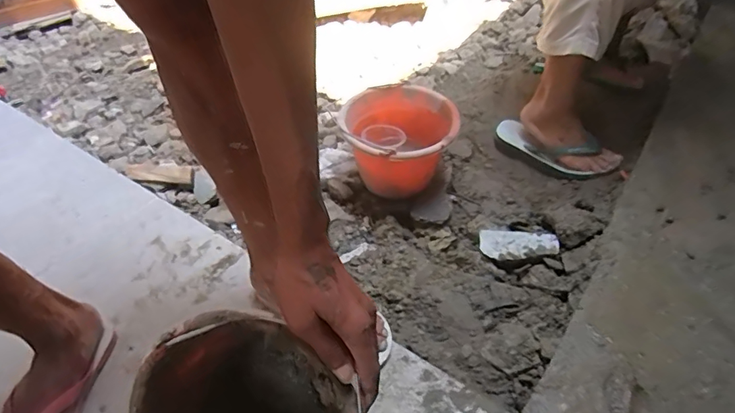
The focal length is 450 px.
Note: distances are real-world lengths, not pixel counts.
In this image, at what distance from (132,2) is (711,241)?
91.6 cm

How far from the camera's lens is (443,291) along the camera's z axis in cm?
75.5

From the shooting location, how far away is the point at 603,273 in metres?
0.74

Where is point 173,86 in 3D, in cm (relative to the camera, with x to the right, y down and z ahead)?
(-20.9, -12.9, 48.9)

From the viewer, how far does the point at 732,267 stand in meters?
0.73

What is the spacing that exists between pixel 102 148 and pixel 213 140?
0.75 meters

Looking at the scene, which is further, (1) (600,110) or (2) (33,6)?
(2) (33,6)

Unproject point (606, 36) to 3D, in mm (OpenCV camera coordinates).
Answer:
(445, -318, 848)

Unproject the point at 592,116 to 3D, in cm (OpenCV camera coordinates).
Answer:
(54.5, -21.8, 110.1)

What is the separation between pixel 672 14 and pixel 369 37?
0.92 m

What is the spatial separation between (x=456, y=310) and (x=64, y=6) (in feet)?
6.74

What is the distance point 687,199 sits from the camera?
2.706 feet

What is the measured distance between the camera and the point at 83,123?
1225mm

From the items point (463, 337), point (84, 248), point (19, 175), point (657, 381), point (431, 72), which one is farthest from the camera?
point (431, 72)

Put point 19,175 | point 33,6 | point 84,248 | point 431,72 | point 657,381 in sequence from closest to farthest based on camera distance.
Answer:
point 657,381
point 84,248
point 19,175
point 431,72
point 33,6

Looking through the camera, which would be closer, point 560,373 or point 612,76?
point 560,373

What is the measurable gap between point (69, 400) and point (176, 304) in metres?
0.19

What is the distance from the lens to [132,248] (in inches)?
33.22

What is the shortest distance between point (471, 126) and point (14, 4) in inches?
79.84

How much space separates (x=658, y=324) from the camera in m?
0.67

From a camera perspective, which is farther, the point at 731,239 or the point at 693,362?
the point at 731,239

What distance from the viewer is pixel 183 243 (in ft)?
2.76

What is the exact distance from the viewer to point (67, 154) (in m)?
1.09
